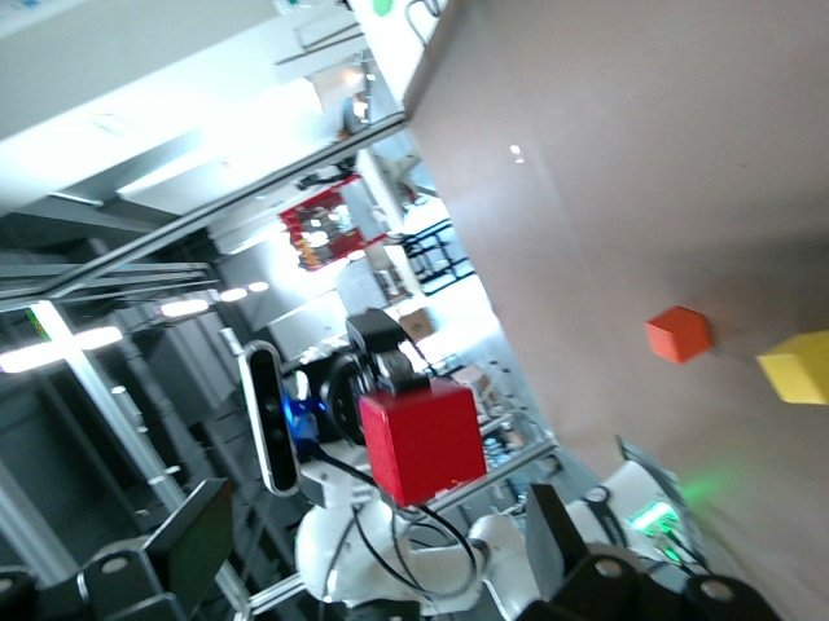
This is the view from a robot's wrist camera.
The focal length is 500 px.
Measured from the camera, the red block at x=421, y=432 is 218mm away.
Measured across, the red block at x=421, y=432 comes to 54mm.
